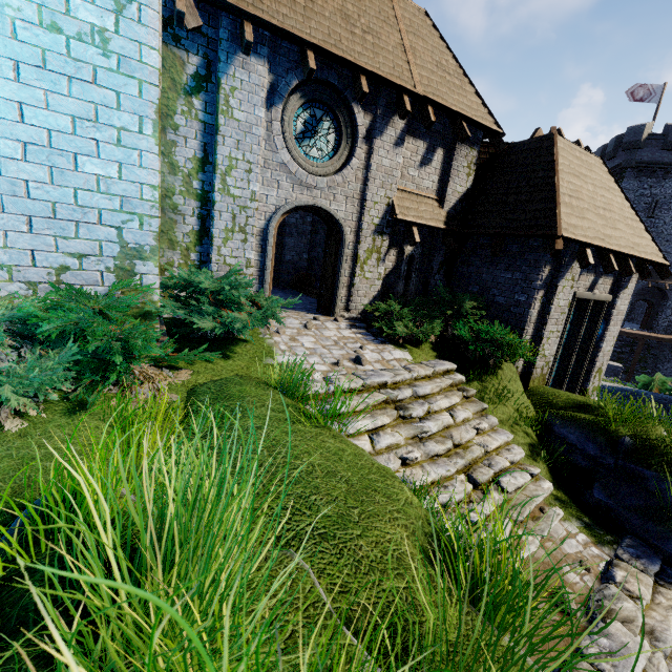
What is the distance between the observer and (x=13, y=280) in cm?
392

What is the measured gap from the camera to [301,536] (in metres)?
2.25

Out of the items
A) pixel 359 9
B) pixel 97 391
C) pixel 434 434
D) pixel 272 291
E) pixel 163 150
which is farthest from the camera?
pixel 272 291

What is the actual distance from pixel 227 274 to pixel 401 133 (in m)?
6.16

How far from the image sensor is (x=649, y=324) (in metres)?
32.2

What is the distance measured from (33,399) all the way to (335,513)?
2.99 metres

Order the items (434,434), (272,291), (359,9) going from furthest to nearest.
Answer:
(272,291)
(359,9)
(434,434)

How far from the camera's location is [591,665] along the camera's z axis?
150 inches

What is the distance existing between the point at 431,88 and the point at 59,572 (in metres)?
11.2

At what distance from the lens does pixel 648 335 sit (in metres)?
29.4

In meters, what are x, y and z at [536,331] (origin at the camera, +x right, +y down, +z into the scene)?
(5.73, -0.14, 9.62)

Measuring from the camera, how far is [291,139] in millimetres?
7859

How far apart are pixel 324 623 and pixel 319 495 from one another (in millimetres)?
1060

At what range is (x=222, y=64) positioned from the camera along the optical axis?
21.7 feet

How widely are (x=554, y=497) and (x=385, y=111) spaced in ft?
31.1

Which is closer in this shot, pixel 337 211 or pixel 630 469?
pixel 630 469

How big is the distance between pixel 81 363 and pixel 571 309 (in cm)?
1180

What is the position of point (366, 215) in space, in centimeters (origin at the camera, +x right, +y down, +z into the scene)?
(84, -326, 911)

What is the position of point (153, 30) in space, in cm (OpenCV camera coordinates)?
(-213, -357, 393)

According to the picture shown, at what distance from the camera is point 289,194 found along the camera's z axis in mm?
8055

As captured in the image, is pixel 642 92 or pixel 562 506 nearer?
pixel 562 506

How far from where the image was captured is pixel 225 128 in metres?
6.94
